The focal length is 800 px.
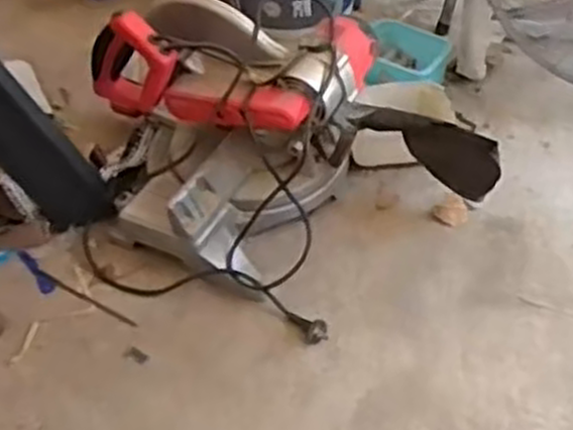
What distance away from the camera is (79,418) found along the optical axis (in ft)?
3.70

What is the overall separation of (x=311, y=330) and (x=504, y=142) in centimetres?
49.4

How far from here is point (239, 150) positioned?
4.043 feet

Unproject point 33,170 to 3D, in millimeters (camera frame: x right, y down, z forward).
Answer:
(-384, -74, 1307)

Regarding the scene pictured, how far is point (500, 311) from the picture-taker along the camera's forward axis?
114.5 cm

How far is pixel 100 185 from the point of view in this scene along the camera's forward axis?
1.31 m

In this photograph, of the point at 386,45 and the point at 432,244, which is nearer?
the point at 432,244

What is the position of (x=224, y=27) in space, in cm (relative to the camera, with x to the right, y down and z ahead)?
(-8.7, -27.3, 116.3)

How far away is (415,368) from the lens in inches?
43.50

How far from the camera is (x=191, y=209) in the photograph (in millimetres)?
1205

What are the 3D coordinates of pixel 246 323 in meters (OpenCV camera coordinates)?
(-0.052, 0.153, 1.180)

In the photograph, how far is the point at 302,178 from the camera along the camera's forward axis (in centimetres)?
126.0

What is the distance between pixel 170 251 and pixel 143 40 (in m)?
0.32

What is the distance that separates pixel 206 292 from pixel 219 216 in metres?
0.11

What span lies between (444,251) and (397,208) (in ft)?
0.38

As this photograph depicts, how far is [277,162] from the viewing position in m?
1.26

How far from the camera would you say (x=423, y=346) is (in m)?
1.13

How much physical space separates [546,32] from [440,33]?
22.1cm

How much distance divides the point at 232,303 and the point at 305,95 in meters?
0.32
